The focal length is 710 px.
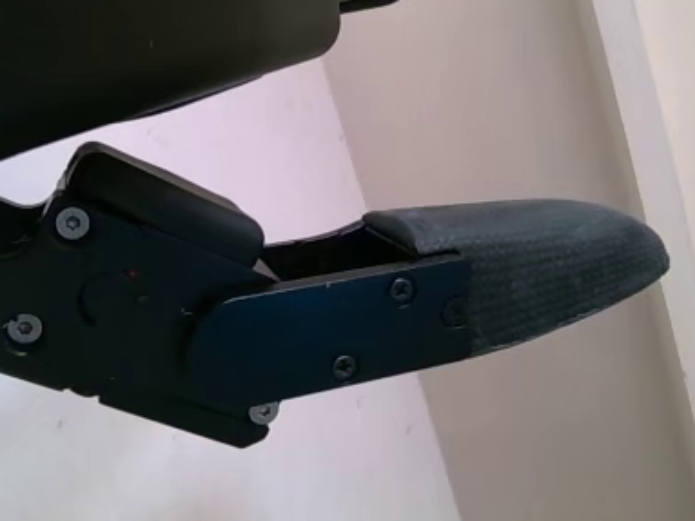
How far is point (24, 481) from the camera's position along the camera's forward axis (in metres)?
0.249

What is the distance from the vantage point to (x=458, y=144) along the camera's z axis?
0.589m

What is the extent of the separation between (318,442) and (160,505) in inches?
6.48

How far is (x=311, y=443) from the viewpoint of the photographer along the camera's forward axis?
0.456 metres

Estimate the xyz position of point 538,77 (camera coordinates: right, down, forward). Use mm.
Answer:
(146, -142, 556)

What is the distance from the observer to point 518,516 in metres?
0.707

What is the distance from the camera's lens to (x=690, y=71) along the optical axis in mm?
576

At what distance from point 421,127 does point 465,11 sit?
98 millimetres

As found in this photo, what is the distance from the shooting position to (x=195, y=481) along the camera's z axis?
13.46 inches

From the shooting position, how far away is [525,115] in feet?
1.864

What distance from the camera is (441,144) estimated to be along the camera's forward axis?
591mm

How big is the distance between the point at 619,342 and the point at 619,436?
0.092 metres

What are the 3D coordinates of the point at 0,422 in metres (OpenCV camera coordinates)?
(-0.122, 0.057, 0.244)

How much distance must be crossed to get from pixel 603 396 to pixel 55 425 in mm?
496

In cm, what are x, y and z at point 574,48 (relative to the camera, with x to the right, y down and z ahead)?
(17.0, -16.0, 54.2)

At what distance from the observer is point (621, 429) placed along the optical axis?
25.44 inches

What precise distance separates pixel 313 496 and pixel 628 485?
0.352m

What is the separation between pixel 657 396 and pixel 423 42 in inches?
13.83
